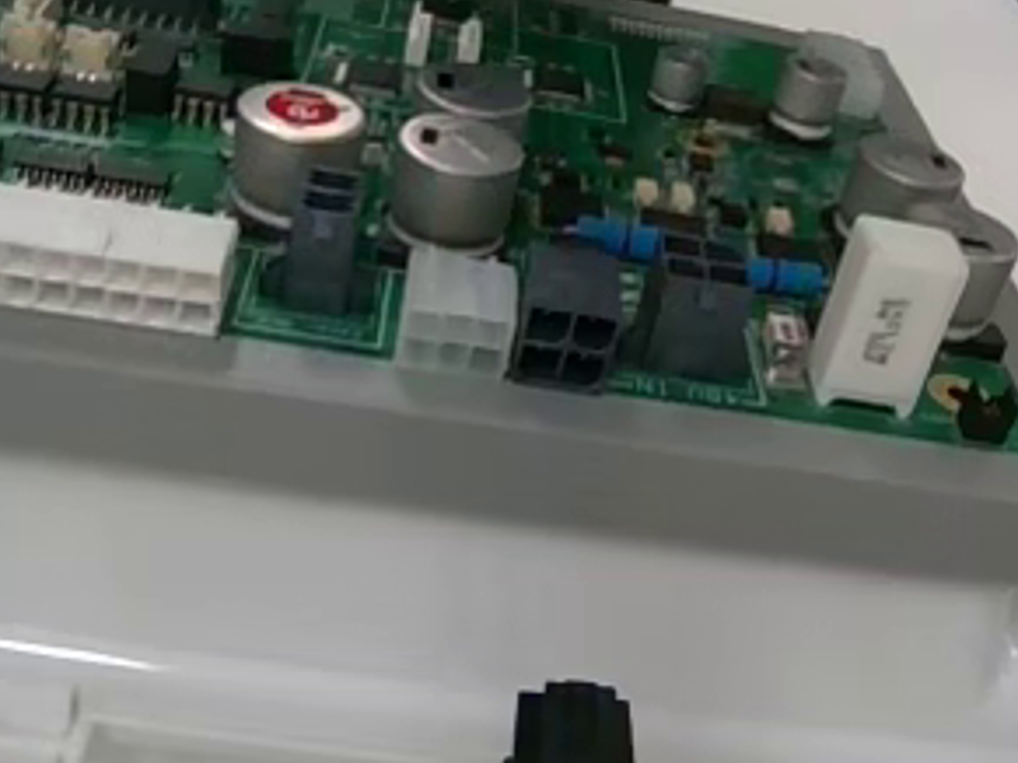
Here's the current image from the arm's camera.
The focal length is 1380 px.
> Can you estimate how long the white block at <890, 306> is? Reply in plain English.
0.025 m.
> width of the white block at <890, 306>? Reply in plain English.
Maybe 0.016 m.
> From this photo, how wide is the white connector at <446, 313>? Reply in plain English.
Somewhere near 0.014 m.
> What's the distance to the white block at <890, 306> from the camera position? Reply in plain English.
Its depth is about 0.179 m.
